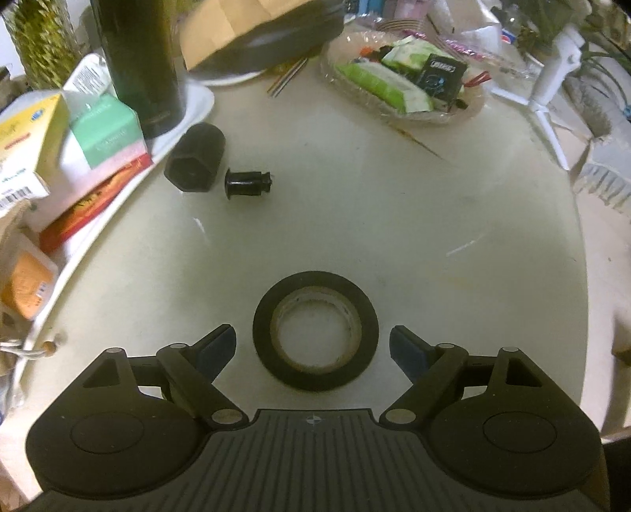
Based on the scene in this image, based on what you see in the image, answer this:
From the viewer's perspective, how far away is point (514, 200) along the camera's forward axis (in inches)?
9.92

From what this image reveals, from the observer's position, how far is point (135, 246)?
0.20 metres

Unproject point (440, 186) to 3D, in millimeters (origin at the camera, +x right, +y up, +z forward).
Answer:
(119, 71, 248)

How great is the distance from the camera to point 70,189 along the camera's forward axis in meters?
0.18

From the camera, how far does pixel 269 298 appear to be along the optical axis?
16.9cm

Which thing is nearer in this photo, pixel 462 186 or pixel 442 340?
pixel 442 340

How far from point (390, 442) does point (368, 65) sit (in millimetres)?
359

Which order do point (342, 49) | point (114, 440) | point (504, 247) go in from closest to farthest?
point (114, 440)
point (504, 247)
point (342, 49)

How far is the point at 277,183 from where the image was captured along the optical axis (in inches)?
9.24

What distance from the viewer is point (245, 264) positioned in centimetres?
20.1

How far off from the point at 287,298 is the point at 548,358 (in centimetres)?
22.5

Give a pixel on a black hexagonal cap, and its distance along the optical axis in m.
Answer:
(195, 164), 0.201 m

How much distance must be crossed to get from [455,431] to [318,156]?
0.24 metres

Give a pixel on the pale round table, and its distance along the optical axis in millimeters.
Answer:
(394, 221), 226 millimeters

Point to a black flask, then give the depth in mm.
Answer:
(142, 59), 180 mm

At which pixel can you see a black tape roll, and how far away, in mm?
(315, 372), 157 mm

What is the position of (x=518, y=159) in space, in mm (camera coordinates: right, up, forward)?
(259, 130, 286)

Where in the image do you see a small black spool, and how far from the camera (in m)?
(248,183), 0.213 m

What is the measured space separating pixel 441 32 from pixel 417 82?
305 millimetres

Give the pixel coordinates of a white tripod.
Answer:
(548,79)

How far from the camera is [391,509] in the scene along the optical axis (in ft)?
0.11

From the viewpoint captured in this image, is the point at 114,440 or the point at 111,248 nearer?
the point at 114,440

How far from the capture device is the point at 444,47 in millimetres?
345
